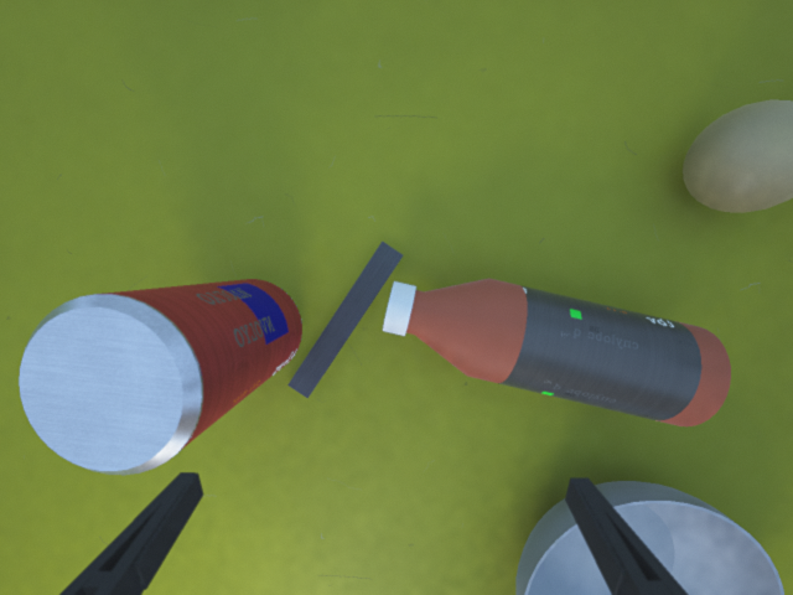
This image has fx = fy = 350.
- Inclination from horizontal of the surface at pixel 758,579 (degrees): 81
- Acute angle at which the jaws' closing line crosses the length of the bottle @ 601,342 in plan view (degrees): 12
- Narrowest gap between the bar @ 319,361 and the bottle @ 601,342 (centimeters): 1.4
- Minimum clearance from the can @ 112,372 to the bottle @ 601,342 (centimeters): 5.7
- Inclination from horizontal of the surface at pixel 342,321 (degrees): 0
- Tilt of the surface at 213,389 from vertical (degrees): 0
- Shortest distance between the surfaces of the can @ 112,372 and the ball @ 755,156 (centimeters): 24.7
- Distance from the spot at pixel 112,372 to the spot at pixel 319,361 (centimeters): 12.8
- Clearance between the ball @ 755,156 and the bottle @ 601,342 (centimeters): 6.7
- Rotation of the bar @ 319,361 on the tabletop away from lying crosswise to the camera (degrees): 56
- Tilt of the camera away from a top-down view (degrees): 6
